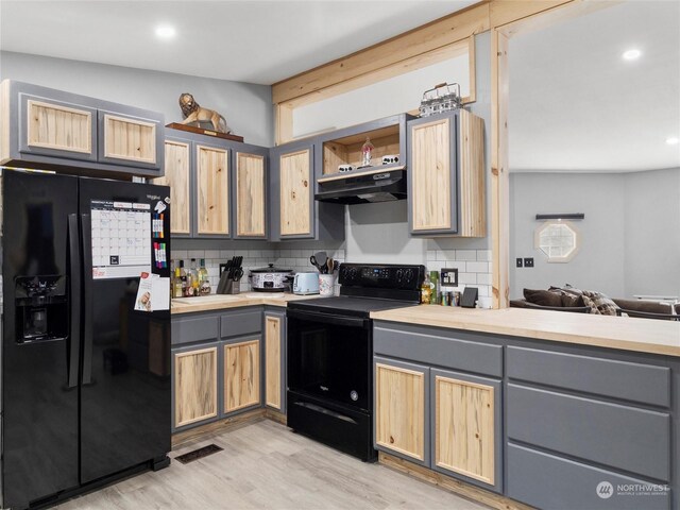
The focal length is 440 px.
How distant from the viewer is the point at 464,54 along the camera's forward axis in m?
2.90

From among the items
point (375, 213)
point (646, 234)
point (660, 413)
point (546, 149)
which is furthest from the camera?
point (646, 234)

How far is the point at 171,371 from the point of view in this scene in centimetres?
278

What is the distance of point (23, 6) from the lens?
7.81 feet

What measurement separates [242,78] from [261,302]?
1939mm

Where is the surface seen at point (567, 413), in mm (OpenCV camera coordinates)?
(979, 683, 1902)

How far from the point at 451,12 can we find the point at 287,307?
7.21 feet

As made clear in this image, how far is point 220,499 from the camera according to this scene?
88.7 inches

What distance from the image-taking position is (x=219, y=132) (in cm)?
349

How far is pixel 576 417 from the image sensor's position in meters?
1.88

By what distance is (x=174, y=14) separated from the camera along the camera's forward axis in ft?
8.54

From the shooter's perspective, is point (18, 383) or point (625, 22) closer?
point (18, 383)

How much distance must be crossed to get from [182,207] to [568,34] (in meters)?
2.97

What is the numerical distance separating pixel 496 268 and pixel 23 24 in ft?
10.2

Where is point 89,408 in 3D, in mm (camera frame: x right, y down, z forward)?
(-1300, 798, 2301)

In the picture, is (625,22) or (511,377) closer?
(511,377)

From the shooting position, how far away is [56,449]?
7.22 feet

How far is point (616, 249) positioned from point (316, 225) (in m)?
6.66

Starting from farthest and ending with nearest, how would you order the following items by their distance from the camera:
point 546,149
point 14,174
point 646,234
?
point 646,234, point 546,149, point 14,174

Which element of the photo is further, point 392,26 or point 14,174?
point 392,26

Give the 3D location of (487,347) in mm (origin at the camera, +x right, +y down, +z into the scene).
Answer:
(710, 448, 2135)

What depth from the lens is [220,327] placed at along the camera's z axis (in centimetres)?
304

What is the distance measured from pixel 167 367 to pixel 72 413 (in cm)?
52
